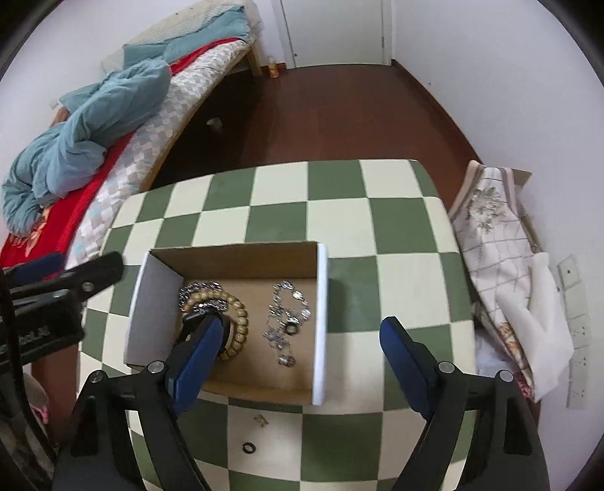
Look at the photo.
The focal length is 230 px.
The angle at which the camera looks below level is 60°.
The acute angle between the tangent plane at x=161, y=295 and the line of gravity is 1°.
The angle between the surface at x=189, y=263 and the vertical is 5°.
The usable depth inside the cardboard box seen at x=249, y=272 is 3 inches.
